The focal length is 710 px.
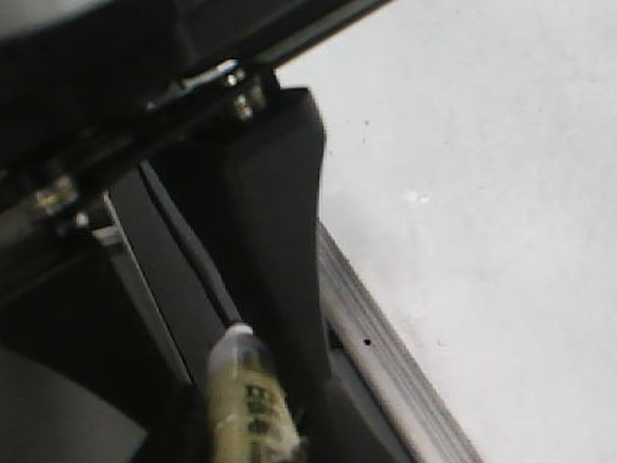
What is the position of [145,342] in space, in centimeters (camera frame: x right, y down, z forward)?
(-2.8, 1.9, 11.9)

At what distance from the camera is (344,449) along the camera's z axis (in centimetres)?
9.0

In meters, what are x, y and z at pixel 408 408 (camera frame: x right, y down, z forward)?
(0.036, 0.065, 0.262)

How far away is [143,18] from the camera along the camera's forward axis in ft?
0.31

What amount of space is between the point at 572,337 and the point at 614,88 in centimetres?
8.7

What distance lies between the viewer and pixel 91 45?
0.304ft

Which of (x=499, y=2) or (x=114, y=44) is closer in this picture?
(x=114, y=44)

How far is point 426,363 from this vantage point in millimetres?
265

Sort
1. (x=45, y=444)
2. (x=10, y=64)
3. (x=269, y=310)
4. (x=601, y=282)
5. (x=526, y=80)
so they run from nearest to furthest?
(x=10, y=64), (x=269, y=310), (x=601, y=282), (x=526, y=80), (x=45, y=444)

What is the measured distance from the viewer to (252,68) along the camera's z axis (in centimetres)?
12.3

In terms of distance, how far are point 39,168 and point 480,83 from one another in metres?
0.21

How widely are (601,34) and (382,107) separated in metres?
0.09

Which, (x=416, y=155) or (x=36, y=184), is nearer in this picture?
(x=36, y=184)

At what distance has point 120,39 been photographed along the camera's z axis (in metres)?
0.09

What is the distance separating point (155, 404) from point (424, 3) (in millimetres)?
231

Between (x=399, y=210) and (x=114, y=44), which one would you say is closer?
(x=114, y=44)

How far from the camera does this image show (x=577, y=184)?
0.832ft

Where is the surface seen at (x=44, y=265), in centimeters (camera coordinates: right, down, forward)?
(-4.0, 0.5, 10.4)

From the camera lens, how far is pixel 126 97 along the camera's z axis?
10.1 centimetres

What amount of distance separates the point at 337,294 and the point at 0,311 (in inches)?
7.68

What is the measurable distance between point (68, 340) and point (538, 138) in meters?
0.20

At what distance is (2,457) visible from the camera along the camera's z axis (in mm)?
974

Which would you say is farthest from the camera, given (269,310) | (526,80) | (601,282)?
(526,80)
